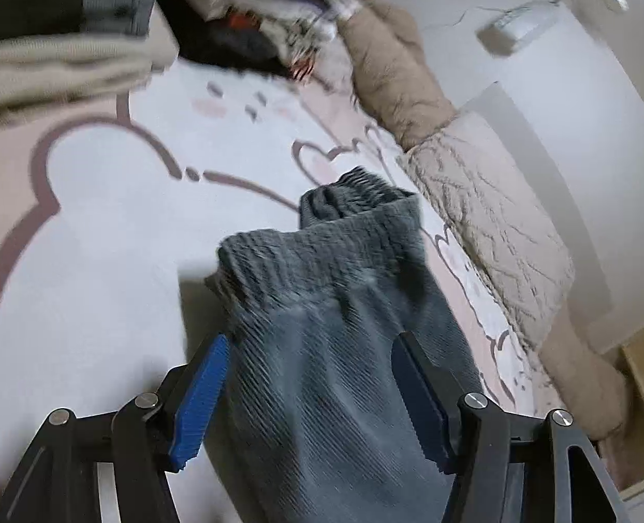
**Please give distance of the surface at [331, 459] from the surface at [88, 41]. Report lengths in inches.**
11.3 in

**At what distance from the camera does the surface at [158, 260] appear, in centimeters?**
15.4 cm

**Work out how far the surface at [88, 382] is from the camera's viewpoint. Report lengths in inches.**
3.8 in

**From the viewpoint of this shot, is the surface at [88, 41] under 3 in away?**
no

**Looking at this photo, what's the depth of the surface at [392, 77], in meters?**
0.670 m

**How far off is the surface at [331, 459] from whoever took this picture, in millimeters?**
120 mm

